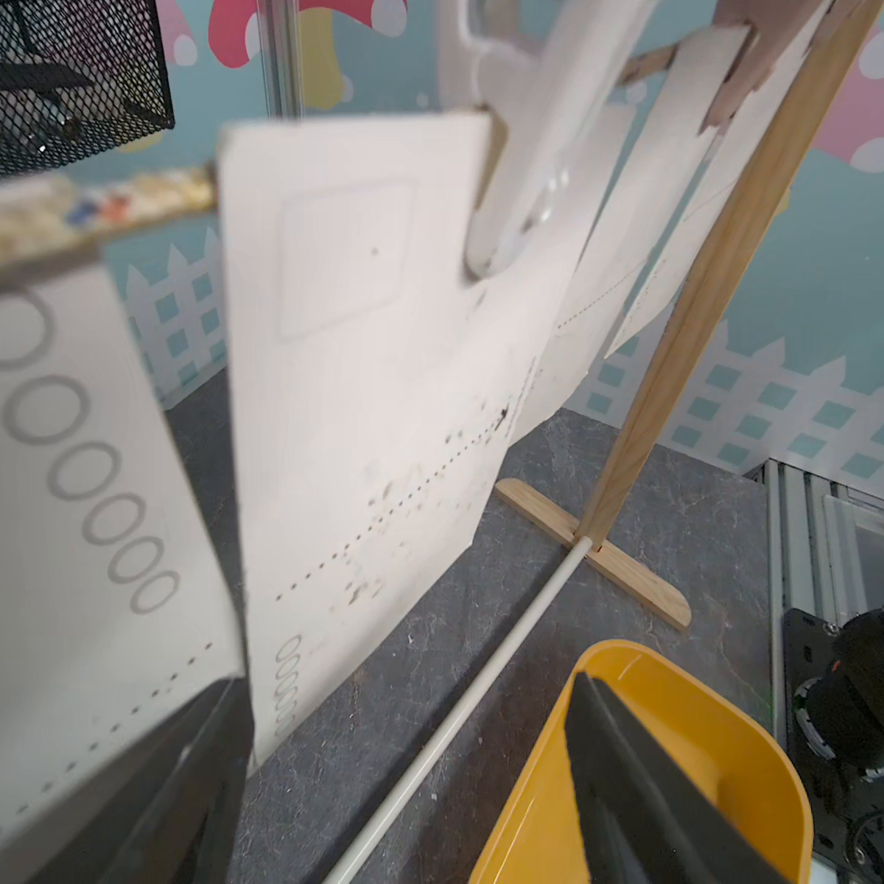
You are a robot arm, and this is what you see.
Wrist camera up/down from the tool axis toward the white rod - Down
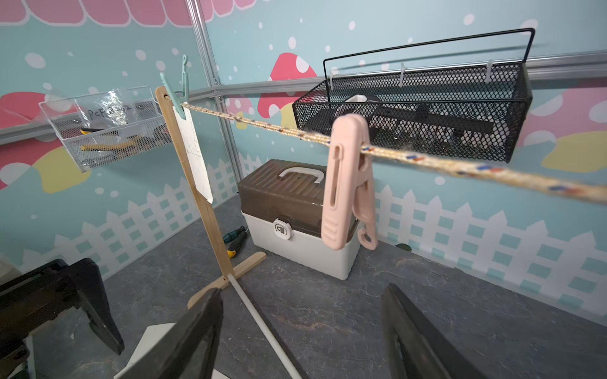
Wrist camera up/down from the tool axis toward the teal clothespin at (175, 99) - Up
